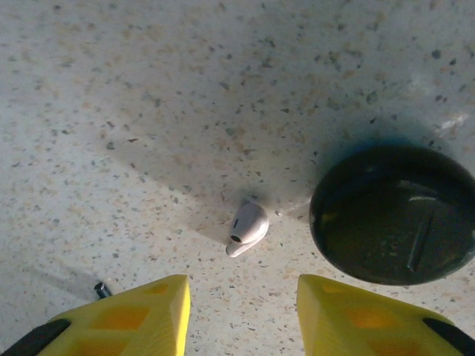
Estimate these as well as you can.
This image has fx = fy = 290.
(1) How far away does the pale earbud seen at <249, 225> sit from the point where this was shot in mm?
Solution: 105 millimetres
(2) hand lined up w/ the pale earbud seen at <249, 225> to within 26 millimetres? (Y/N)
Solution: Y
